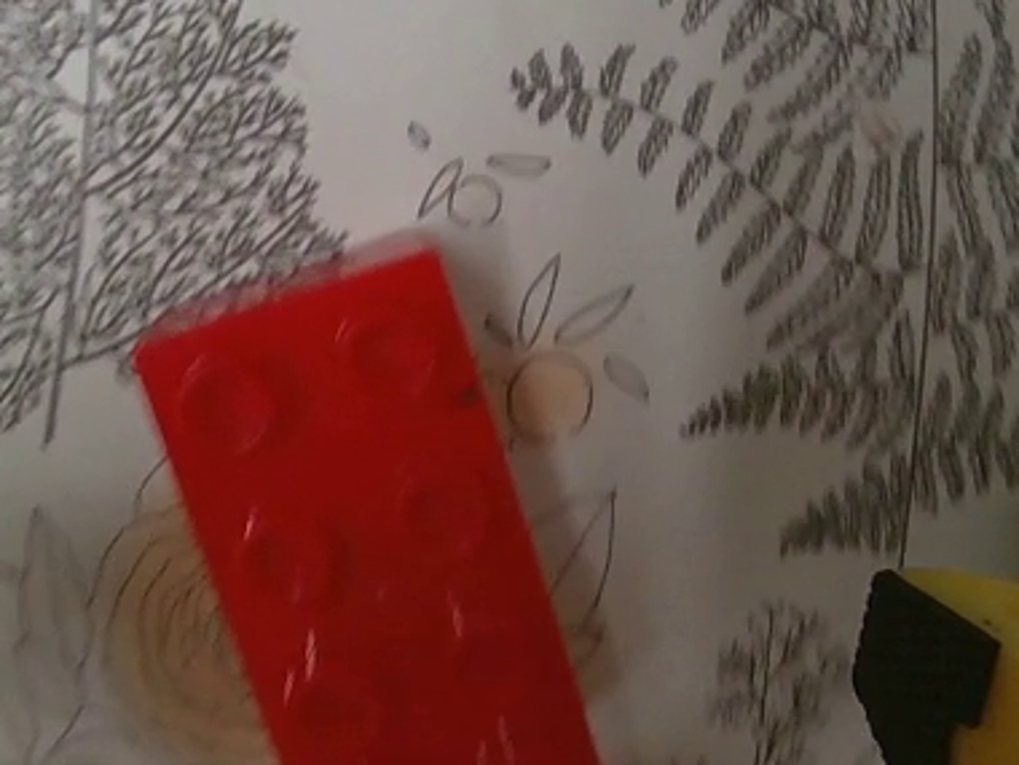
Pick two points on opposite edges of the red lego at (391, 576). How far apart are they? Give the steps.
Physical size ≈ 3.1 cm
Edge pixels: (232, 629), (530, 530)
Size in the image = √((530 - 232)² + (629 - 530)²) = 314 px
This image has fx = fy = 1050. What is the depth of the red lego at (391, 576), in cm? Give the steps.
Distance from the camera = focal length · physical size / size in the image = 1050 · 3.1 / 314 = 10.4 cm
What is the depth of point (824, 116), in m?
0.120
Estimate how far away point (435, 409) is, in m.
0.101
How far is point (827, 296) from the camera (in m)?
0.122
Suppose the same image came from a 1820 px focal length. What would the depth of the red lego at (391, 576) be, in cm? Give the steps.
Distance from the camera = focal length · physical size / size in the image = 1820 · 3.1 / 314 = 18.0 cm
